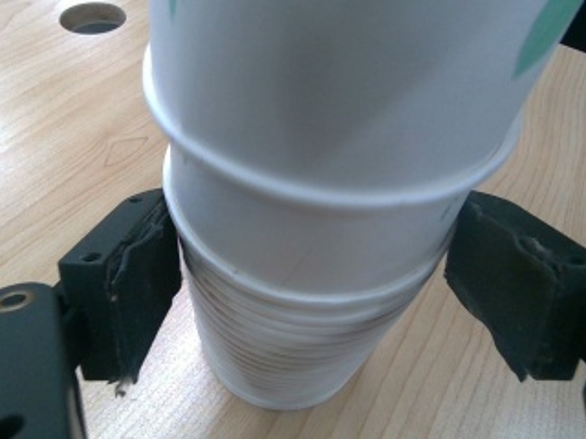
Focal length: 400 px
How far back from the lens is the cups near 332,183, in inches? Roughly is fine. 2
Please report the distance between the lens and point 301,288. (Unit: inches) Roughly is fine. 3
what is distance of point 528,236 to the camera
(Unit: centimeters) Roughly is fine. 7
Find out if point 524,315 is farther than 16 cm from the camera Nope.
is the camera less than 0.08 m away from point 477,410 Nope.
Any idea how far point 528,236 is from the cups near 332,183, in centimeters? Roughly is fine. 4
